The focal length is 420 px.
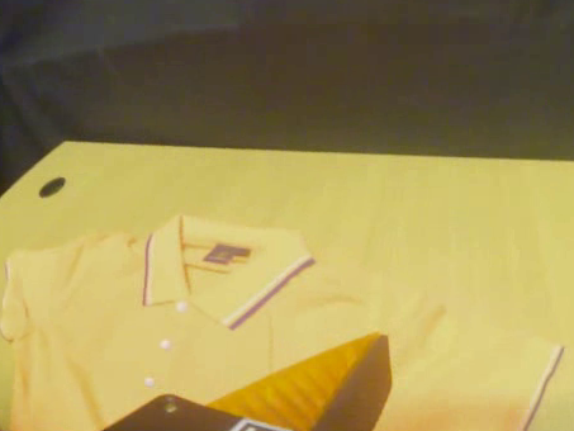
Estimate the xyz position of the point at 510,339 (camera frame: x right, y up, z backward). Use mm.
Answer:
(143, -103, -239)

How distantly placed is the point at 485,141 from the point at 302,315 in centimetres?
30.9

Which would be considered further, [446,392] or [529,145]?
[529,145]

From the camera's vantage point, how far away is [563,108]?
1.170ft

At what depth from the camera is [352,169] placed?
1.509ft

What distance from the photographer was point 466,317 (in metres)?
0.266

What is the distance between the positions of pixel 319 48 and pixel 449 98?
165 millimetres

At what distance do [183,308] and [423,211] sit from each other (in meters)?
0.249

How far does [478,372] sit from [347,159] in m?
0.323

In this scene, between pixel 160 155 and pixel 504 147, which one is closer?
pixel 504 147

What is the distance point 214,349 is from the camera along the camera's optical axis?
0.296 metres

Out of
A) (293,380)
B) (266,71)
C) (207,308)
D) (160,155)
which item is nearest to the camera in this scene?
(293,380)

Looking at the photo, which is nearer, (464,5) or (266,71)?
(464,5)

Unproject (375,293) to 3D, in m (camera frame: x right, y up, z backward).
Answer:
(0.066, -0.069, -0.310)

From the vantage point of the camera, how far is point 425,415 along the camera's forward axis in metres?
0.218

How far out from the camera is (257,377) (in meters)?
0.268

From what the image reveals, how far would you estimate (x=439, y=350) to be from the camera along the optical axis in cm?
25.2

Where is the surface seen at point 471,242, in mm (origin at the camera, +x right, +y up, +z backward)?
(156, -29, -321)

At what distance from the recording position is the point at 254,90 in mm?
502

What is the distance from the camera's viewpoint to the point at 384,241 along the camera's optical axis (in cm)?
35.2

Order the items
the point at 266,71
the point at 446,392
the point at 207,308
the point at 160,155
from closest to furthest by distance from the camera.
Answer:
the point at 446,392, the point at 207,308, the point at 266,71, the point at 160,155

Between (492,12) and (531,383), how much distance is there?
0.391 m

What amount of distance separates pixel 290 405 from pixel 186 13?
0.525 meters
